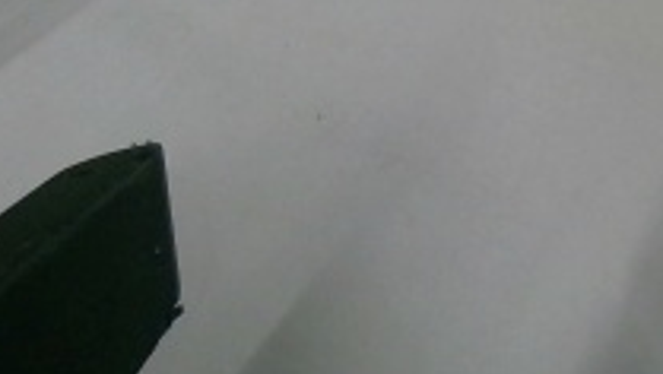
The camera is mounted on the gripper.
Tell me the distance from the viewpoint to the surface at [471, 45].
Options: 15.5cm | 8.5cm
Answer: 15.5cm
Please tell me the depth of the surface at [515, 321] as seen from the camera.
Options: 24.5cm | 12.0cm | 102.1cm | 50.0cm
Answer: 12.0cm
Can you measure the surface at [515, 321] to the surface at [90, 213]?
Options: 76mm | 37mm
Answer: 76mm
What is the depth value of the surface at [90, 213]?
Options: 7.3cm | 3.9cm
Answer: 7.3cm
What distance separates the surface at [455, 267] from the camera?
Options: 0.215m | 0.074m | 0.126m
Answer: 0.126m
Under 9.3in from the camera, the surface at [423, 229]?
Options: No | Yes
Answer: Yes
